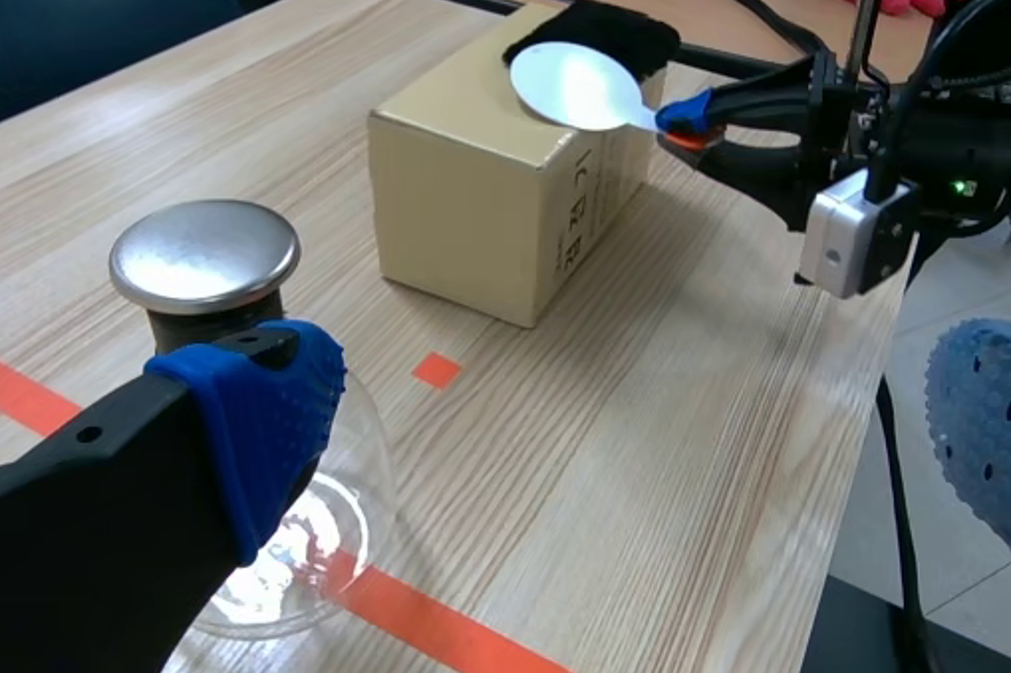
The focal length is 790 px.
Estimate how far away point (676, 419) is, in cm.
38.6
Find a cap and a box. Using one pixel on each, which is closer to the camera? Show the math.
Cap: pixel (213, 257), depth: about 21.4 cm
Box: pixel (495, 199), depth: about 37.7 cm
Compare the depths: 21.4 < 37.7
Answer: cap
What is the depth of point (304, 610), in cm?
29.7
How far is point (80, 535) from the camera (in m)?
0.068
